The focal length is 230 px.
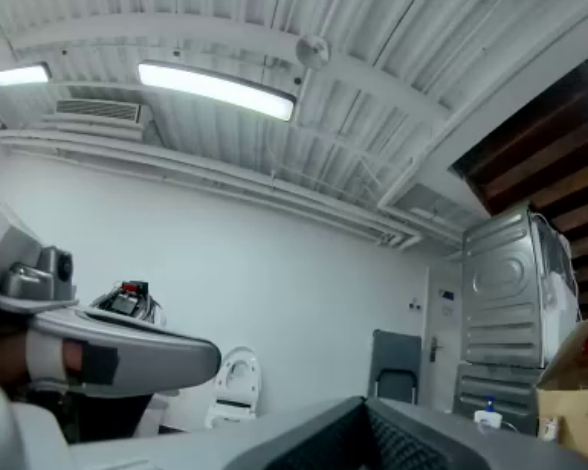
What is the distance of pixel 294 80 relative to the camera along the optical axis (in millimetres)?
1679

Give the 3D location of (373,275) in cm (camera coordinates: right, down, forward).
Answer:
(90.1, 45.2, 251.8)

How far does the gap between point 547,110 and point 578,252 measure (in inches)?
44.51

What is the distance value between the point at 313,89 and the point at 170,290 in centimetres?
211.9

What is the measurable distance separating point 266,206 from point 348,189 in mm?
927

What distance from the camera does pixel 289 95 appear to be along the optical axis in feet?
4.849

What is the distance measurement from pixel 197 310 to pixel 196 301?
3.50 inches

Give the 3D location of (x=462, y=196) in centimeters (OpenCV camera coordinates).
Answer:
(146.0, -42.3, 173.6)

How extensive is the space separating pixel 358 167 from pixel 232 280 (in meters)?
1.636

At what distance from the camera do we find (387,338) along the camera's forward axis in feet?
6.823

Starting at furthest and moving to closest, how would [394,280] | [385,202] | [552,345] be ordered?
[394,280], [385,202], [552,345]

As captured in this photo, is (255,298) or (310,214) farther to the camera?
(310,214)

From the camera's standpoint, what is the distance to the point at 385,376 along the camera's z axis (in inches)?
74.83

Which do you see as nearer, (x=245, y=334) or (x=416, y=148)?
(x=416, y=148)

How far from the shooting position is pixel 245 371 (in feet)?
6.271

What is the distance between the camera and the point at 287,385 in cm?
193.4

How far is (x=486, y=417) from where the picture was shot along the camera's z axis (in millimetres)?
393

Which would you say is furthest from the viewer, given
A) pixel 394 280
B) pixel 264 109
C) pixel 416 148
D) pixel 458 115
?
pixel 394 280

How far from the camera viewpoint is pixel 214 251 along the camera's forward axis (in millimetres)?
2424

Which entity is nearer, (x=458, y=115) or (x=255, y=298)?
(x=458, y=115)

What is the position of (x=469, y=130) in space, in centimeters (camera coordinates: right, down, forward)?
(108.7, -76.7, 122.5)

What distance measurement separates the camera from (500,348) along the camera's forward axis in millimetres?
678

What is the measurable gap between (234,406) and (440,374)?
239.3cm
